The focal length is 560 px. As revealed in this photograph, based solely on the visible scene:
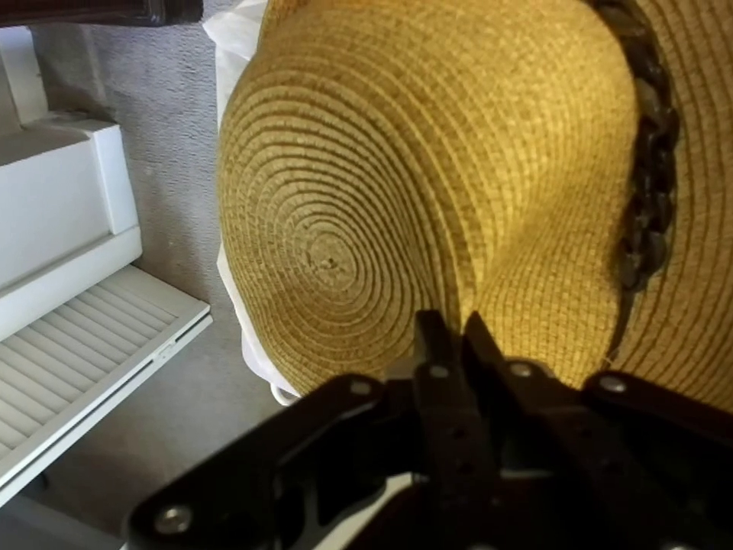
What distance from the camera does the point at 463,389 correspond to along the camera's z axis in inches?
4.78

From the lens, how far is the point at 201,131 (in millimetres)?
1242

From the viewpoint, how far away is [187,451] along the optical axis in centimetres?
189.0

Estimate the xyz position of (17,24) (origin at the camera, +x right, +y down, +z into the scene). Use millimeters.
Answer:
(-553, -398, 878)

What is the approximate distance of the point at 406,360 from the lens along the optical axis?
172mm

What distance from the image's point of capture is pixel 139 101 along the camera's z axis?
4.192ft

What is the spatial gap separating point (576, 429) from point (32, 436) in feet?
4.356

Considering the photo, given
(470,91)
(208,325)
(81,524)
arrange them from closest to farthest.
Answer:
(470,91) → (208,325) → (81,524)

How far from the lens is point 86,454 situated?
2.201m

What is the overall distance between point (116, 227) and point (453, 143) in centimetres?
145.8

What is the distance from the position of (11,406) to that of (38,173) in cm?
51.5

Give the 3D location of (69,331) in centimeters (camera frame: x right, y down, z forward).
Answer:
(-73.5, 14.1, 136.8)

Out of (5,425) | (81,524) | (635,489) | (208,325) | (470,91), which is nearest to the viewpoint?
(635,489)

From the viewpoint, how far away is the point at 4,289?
1.268m

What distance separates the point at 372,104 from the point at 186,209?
130.7 cm

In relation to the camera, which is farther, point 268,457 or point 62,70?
point 62,70

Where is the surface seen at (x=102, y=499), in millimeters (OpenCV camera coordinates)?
(-1105, 940, 2314)

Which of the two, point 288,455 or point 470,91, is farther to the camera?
point 470,91

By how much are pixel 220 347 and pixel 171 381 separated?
0.955 feet

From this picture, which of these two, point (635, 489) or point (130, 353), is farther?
point (130, 353)

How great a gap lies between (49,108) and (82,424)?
30.97 inches

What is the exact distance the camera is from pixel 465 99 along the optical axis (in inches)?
5.82

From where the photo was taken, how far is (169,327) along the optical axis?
1.431 m
